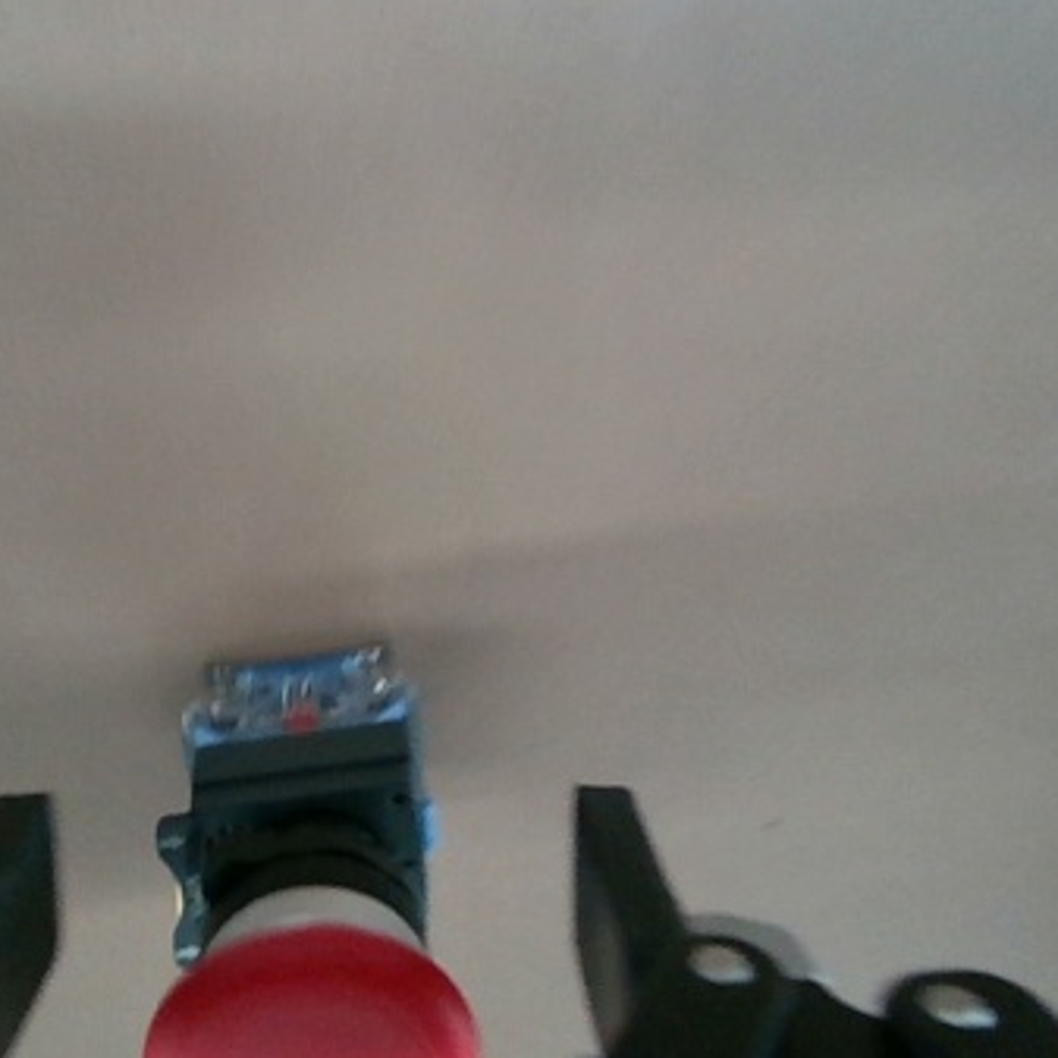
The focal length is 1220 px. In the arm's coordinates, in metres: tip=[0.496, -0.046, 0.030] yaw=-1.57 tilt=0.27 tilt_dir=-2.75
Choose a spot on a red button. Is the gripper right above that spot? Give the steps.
Red button: at (312, 1043)
Going straight down, the gripper lands at: (316, 844)
Gap right in the image ≈ -0.002 m
Gap up in the image ≈ -0.006 m
Image right, in the arm's axes = (cos(yaw), sin(yaw)) = (cos(-1.57), sin(-1.57)) = (0.001, -1.000)
Image up, in the arm's axes = (-sin(yaw), cos(yaw)) = (1.000, 0.001)
Move = gap right × image right + gap up × image up = -0.002 × (0.001, -1.000) + (-0.006) × (1.000, 0.001) = (-0.006, 0.002) m
New position = tip + move = (0.496, -0.046) + (-0.006, 0.002) = (0.490, -0.044) m
Length of the move = √((-0.006)² + 0.002²) = 0.006 m
Lined up (within 0.02 m)? 0.006 < 0.02, so yes
